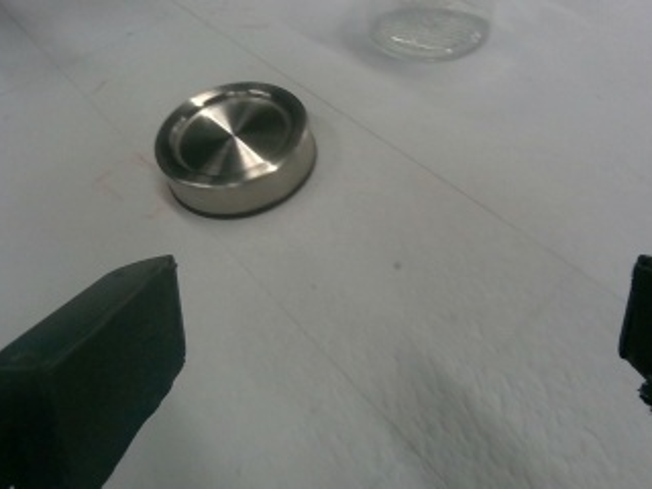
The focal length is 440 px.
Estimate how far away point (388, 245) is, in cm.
18.5
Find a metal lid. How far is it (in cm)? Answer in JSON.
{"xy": [235, 143], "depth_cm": 20.1}
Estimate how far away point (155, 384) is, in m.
0.07
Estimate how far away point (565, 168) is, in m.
0.20
